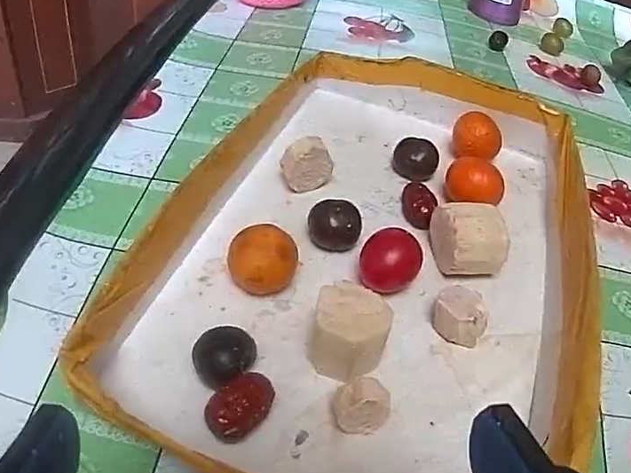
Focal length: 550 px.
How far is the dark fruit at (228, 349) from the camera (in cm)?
22.0
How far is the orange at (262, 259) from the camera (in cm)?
24.8
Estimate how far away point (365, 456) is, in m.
0.201
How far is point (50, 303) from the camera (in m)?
0.246
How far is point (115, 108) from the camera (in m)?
0.356
